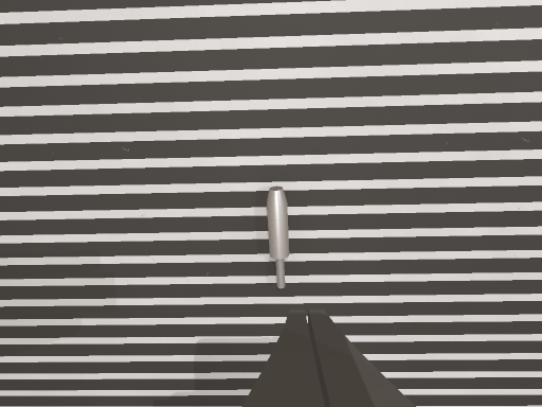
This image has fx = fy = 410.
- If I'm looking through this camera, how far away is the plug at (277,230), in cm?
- That's 18.5 centimeters.
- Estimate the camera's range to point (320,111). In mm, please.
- That's 175 millimeters.
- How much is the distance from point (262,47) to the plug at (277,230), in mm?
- Just about 78 millimeters.
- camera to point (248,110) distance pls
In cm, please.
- I'd estimate 17.5 centimeters.
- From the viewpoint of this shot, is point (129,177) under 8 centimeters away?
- no
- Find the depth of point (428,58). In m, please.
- Around 0.166 meters.
